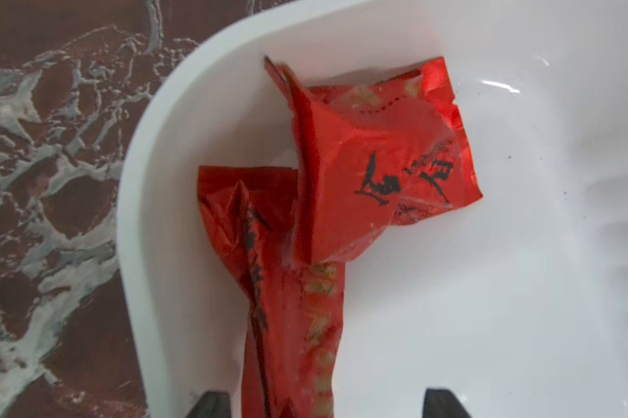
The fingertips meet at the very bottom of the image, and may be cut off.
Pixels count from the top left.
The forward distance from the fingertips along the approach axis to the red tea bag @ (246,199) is 5 centimetres.
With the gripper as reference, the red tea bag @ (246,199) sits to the left.
